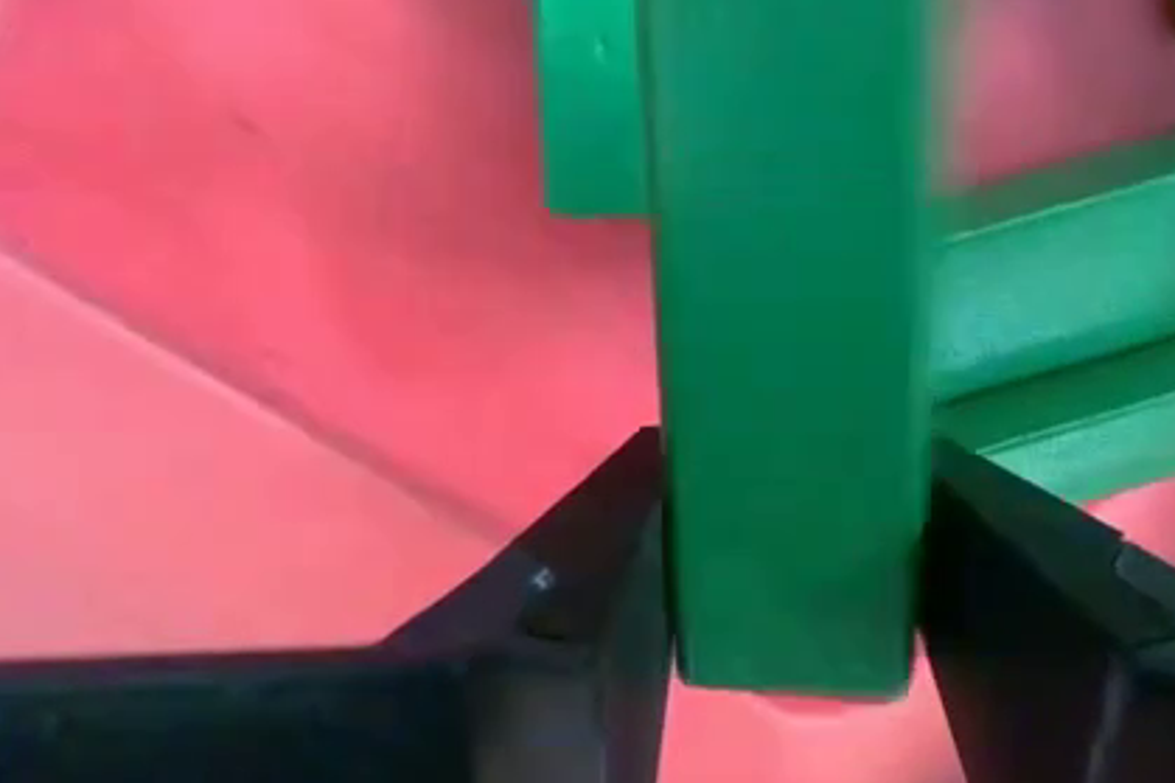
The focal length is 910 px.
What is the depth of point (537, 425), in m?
0.137
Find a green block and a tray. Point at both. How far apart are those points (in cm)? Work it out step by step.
Green block: pixel (778, 282), depth ≈ 7.9 cm
Tray: pixel (1044, 71), depth ≈ 12.1 cm
Offset in the image plane ≈ 4.8 cm
Depth offset = 12.1 - 7.9 = 4.2 cm
Distance = sqrt(offset in the image plane^2 + depth offset^2) = sqrt(4.8^2 + 4.2^2) = 6.4 cm
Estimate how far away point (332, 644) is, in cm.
14.9
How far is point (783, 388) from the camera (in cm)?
8.2
